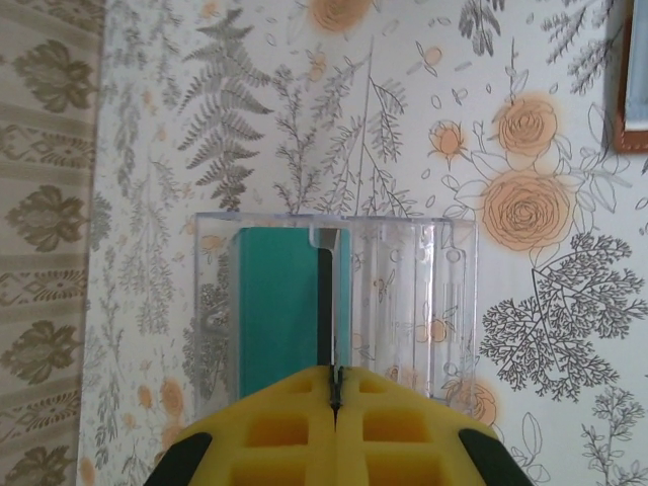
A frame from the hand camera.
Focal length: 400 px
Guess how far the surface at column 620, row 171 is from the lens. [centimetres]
17.4
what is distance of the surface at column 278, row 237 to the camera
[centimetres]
17.4
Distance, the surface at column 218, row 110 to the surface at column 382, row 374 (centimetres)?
22.6
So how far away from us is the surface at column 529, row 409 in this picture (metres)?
0.194
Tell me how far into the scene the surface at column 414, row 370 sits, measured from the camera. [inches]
8.8
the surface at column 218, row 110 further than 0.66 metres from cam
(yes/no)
No.
